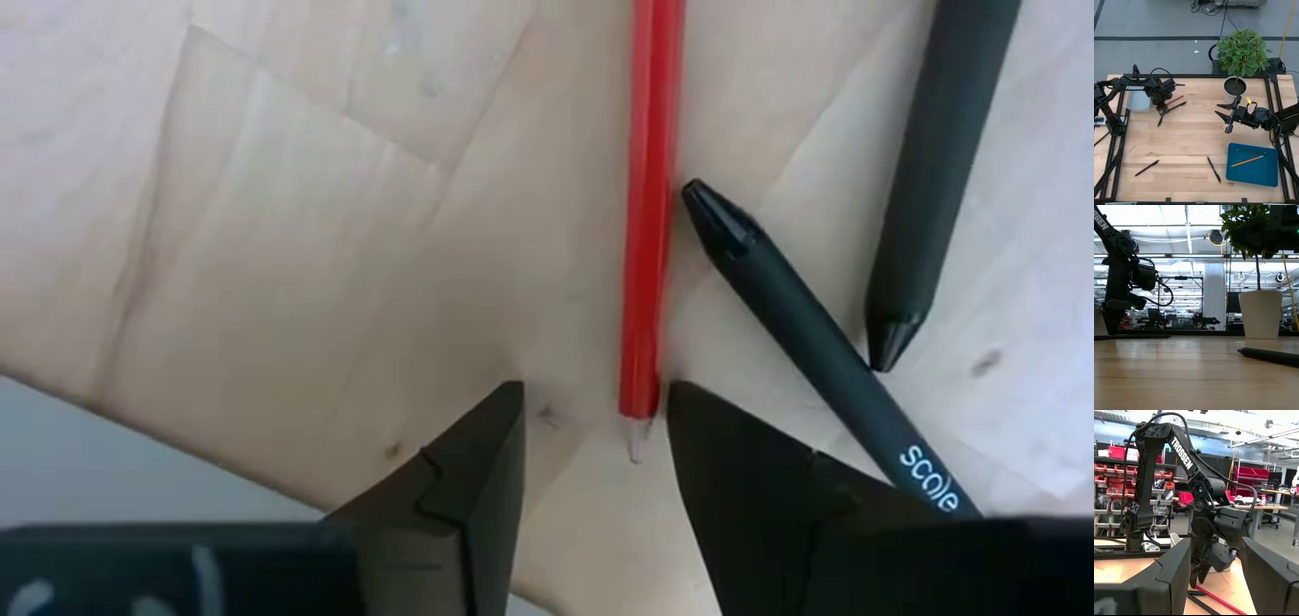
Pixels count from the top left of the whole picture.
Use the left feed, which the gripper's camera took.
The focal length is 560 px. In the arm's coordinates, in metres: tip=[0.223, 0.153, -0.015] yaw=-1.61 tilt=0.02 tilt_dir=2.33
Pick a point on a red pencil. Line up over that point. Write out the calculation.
Red pencil: at (651, 203)
Where the gripper would land: (601, 410)
Gap right in the picture ~ 0.005 m
Gap up in the picture ~ 0.042 m
Picture right, in the arm's axes = (cos(yaw), sin(yaw)) = (cos(-1.61), sin(-1.61)) = (-0.039, -0.999)
Picture up, in the arm's axes = (-sin(yaw), cos(yaw)) = (0.999, -0.039)
Move = gap right * picture right + gap up * picture up = 0.005 * (-0.039, -0.999) + 0.042 * (0.999, -0.039) = (0.042, -0.007) m
Target = tip + move = (0.223, 0.153) + (0.042, -0.007) = (0.265, 0.146) m
Length of the move = sqrt(0.042**2 + (-0.007)**2) = 0.043 m
Lined up already (within 0.02 m)? 0.043 >= 0.02, so no
